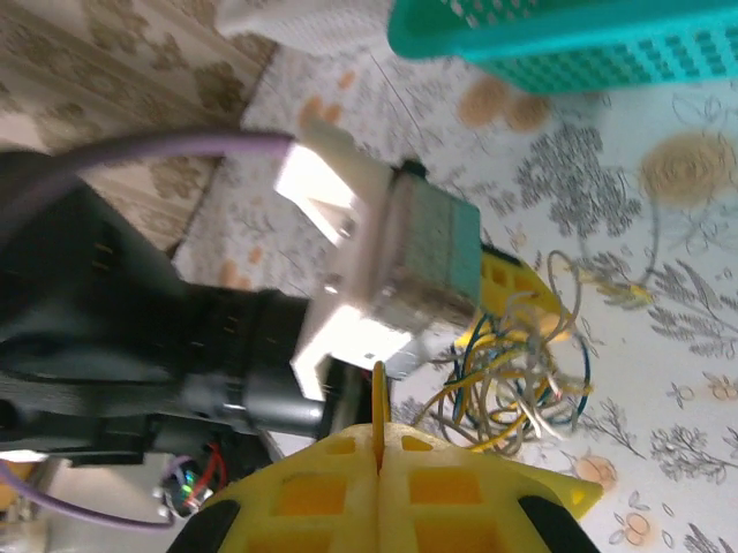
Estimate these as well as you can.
Check whether the distance from the camera to the point at <104, 381> exceeds 9.6 inches. Answer: nope
what is distance of the point at <528, 174> to the camera
In inches, please. Answer: 11.4 inches
The point at <104, 381> and the point at <630, 131>: distance? In inches, please. Answer: 11.1 inches
Which one is deeper in the image, the point at <630, 131> or the point at <266, 228>? Answer: the point at <266, 228>
Estimate how far from the lens the point at <649, 298> is. In inches, please. Answer: 8.9 inches
For this photo, is the point at <671, 165> or the point at <456, 237> closer to the camera? Answer: the point at <456, 237>
